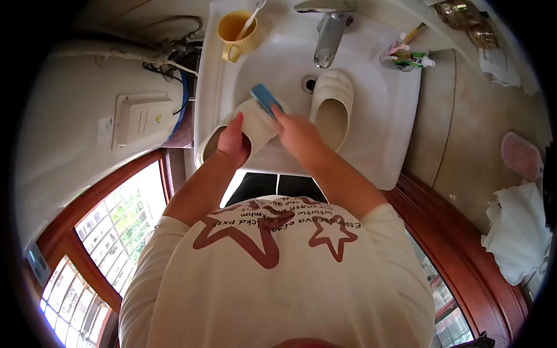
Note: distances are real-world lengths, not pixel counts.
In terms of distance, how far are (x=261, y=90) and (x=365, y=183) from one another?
33.0cm

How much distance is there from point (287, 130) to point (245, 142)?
10.4cm

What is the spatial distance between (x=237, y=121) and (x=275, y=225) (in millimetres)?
252

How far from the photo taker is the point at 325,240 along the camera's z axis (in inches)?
8.59

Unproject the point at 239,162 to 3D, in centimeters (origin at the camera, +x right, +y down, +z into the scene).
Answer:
(-11.1, -5.4, 40.5)

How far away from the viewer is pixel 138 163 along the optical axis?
2.685 ft

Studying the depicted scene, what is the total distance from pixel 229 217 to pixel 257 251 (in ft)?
0.237

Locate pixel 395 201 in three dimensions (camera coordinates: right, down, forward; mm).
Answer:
(412, 62, 587)

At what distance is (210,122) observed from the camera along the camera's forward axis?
1.359 feet

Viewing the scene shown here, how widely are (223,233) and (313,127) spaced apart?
27.4 centimetres

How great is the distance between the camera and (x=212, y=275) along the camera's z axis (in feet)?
0.552

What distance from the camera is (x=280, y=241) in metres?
0.236

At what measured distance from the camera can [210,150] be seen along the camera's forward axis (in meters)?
0.395

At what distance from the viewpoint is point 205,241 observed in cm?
20.7

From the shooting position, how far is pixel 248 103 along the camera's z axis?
40.5 cm

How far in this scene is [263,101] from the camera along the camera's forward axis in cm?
39.8

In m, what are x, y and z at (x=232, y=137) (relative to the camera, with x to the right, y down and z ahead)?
(-0.122, -0.107, 0.374)

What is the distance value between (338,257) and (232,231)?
14.0 cm
